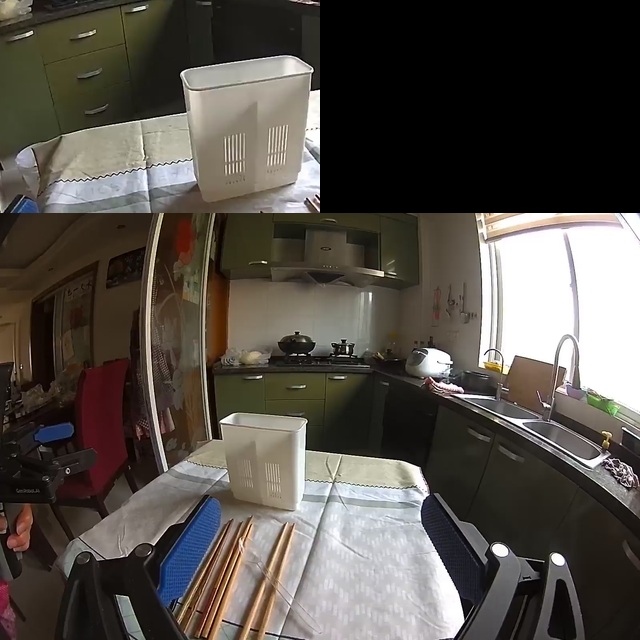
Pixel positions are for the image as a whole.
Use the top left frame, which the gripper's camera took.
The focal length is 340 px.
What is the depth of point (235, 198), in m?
0.41
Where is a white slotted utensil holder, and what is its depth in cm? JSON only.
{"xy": [245, 128], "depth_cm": 36.8}
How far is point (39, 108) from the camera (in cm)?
174.3
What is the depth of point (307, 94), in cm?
36.4
